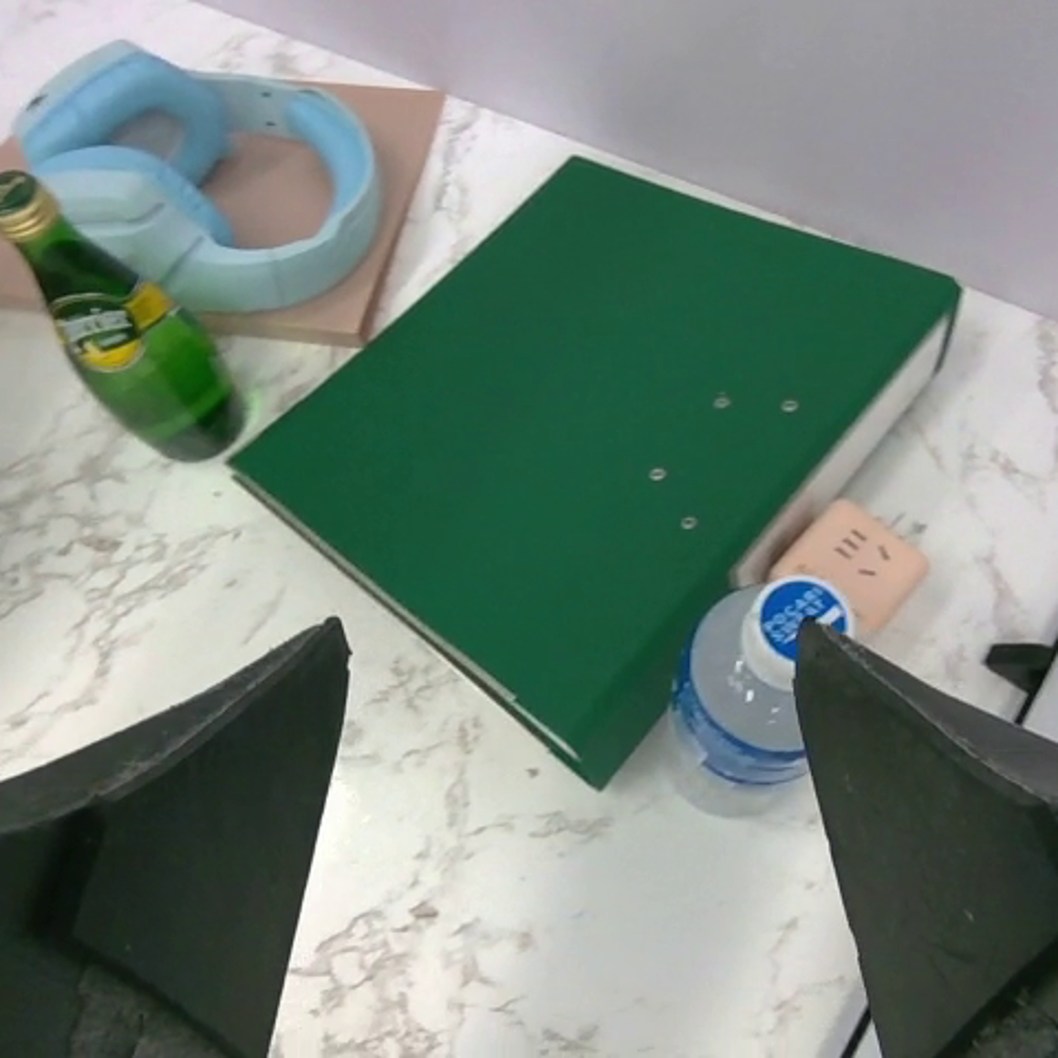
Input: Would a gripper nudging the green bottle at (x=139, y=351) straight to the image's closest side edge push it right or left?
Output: left
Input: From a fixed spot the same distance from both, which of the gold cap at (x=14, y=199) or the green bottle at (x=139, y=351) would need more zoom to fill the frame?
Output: the gold cap
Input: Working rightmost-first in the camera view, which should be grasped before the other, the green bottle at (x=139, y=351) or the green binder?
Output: the green binder
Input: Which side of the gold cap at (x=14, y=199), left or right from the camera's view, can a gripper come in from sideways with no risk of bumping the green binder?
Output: left
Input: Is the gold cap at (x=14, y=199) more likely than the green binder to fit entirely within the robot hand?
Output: yes
